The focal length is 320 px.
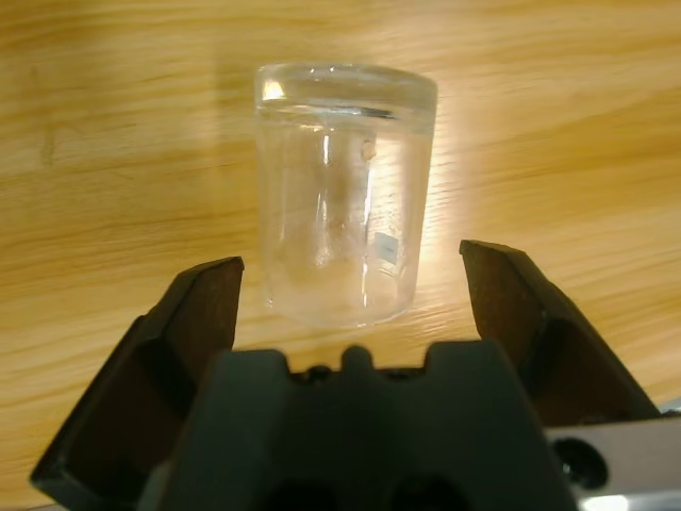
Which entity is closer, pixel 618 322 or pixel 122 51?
pixel 122 51

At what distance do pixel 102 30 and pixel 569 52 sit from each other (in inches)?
8.22

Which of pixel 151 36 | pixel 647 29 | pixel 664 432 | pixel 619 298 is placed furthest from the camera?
pixel 619 298

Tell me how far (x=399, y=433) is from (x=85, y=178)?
0.168 m

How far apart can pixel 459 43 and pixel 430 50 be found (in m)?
0.014

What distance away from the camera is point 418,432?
0.146 ft

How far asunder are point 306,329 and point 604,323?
246 millimetres

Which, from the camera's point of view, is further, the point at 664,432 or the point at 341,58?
the point at 341,58

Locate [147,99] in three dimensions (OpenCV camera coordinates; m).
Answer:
(-0.083, -0.073, 0.130)

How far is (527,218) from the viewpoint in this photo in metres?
0.195

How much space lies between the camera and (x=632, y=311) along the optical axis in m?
0.260

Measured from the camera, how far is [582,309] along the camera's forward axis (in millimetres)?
245

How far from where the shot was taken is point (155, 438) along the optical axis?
0.072 meters

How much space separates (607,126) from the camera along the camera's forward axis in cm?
17.7

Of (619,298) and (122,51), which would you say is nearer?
(122,51)

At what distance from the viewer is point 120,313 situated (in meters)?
0.171

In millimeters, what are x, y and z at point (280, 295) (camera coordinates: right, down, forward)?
(-39, 11, 182)

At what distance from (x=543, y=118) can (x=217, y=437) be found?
0.670ft

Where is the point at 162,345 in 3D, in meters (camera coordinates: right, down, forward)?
(-0.043, 0.016, 0.073)

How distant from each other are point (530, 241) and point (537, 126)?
0.070 metres

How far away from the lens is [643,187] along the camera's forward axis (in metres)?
0.203

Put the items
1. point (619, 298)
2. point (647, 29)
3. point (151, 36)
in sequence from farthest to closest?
1. point (619, 298)
2. point (647, 29)
3. point (151, 36)

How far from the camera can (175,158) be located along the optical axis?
0.142 m
